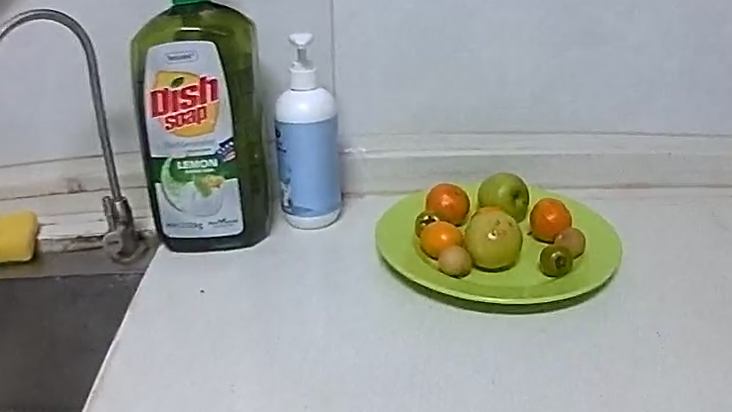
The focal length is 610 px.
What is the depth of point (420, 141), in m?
0.656
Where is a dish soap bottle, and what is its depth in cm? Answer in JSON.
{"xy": [200, 138], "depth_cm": 49.0}
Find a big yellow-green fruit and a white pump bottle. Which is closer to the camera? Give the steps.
Big yellow-green fruit: at (492, 239), depth ≈ 49.1 cm
White pump bottle: at (309, 162), depth ≈ 55.1 cm
Comparison: 49.1 < 55.1
Closer: big yellow-green fruit
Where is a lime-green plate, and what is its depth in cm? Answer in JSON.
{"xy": [591, 276], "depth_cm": 48.9}
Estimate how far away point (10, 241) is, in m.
0.543
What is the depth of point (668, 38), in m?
0.625
